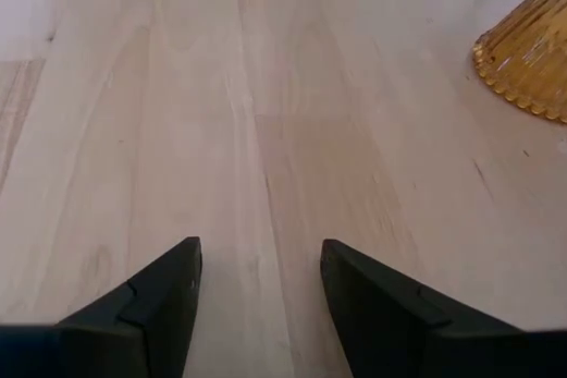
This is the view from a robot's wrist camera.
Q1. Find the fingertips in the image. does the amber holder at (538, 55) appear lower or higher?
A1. higher

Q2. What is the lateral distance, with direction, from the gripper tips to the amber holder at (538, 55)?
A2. right: 11.9 centimetres

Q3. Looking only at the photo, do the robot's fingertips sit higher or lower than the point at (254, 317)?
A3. higher

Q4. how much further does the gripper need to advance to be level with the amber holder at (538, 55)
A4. 6.5 centimetres

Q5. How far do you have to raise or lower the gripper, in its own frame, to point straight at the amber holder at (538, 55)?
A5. up: 5.9 centimetres

